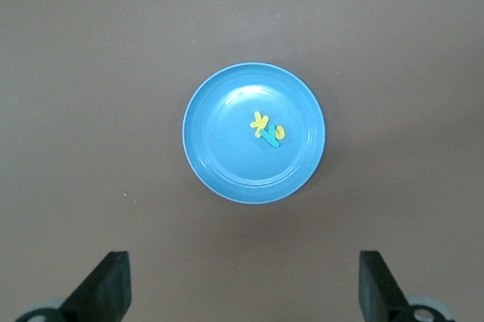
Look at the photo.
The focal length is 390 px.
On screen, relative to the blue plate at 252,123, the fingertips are lower.
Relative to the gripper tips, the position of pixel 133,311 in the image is lower.
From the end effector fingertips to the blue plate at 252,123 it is 39.3 centimetres.
